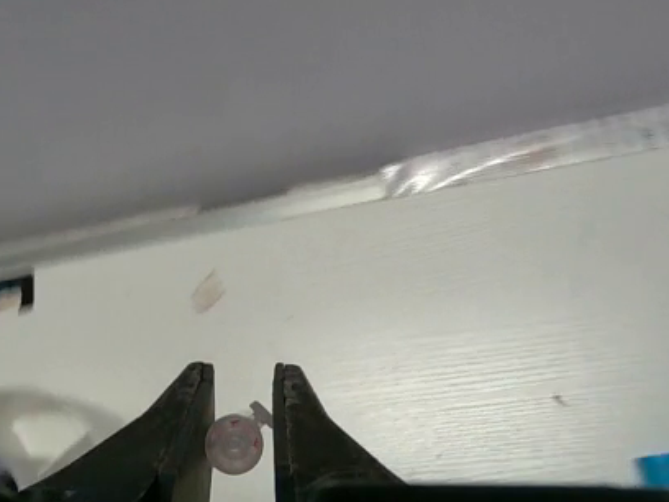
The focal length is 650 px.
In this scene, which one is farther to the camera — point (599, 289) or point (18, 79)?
point (599, 289)

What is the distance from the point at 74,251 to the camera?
0.542m

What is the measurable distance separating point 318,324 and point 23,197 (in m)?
0.253

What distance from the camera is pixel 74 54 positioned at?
0.360 metres

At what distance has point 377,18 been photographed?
380 mm

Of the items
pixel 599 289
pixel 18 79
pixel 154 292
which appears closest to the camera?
pixel 18 79

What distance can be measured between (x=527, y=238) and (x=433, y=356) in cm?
11.1

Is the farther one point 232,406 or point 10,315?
point 10,315

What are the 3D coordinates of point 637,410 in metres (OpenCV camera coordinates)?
(0.198, 0.106, 0.436)

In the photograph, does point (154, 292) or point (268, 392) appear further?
point (154, 292)

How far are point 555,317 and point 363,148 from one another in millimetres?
187

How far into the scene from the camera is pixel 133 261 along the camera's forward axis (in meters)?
0.521

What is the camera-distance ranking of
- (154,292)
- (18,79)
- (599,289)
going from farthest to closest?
(154,292) > (599,289) > (18,79)

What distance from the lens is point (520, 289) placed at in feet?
1.555

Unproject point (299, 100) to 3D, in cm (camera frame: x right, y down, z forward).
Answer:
(-2.4, -9.9, 43.8)

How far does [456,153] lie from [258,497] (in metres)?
0.304

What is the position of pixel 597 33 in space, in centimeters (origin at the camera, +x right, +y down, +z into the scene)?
(16.0, -13.2, 42.4)

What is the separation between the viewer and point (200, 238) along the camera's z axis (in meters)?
0.521

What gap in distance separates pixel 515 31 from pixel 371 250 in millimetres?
177

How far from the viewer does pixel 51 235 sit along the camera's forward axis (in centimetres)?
55.4

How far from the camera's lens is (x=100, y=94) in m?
0.396

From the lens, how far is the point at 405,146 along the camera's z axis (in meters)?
0.516

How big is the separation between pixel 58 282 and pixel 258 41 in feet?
0.918
